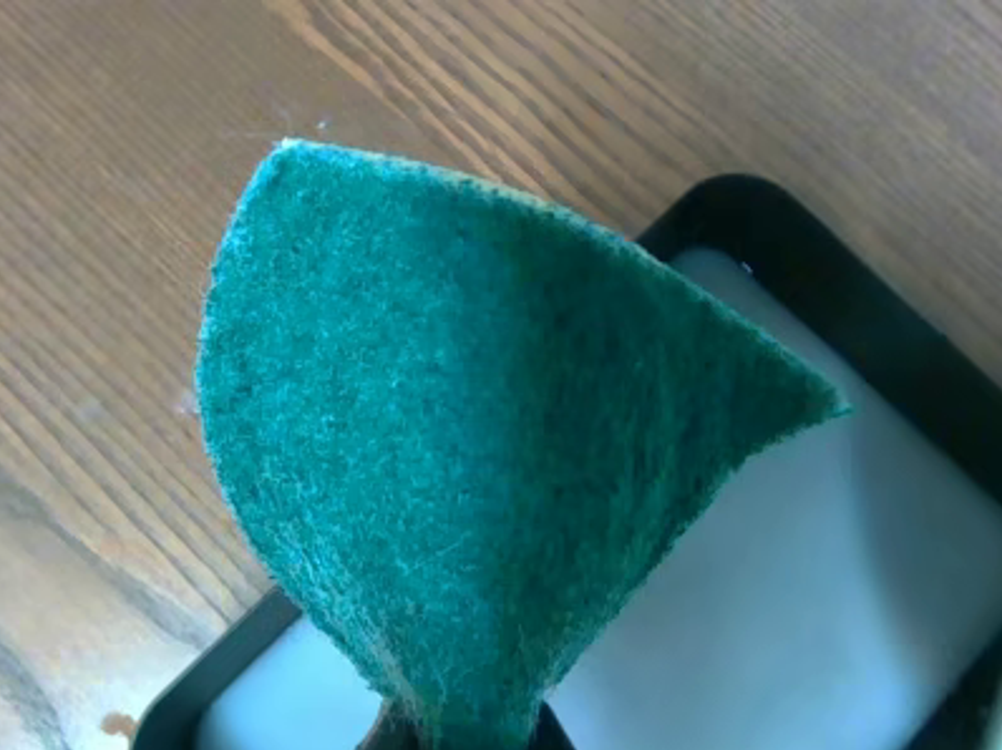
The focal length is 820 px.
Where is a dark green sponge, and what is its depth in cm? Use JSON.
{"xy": [489, 398], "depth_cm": 7.9}
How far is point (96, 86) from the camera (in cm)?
29.6
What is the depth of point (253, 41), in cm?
30.3
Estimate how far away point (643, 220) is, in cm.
30.0
